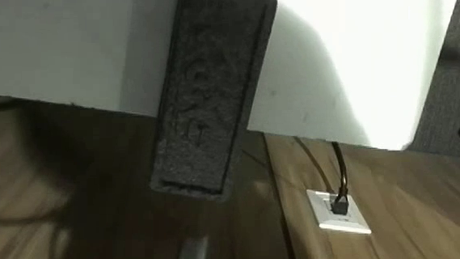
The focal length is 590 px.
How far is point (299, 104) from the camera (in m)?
0.367
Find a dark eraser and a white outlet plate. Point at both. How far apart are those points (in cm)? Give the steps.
Dark eraser: pixel (225, 5), depth ≈ 31.6 cm
White outlet plate: pixel (348, 223), depth ≈ 98.6 cm
Offset in the image plane ≈ 21.6 cm
Depth offset = 98.6 − 31.6 = 67.0 cm
Straight-line distance = √(offset in the image plane² + depth offset²) = √(21.6² + 67.0²) = 70.4 cm
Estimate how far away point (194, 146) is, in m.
0.355
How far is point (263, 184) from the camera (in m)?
1.091
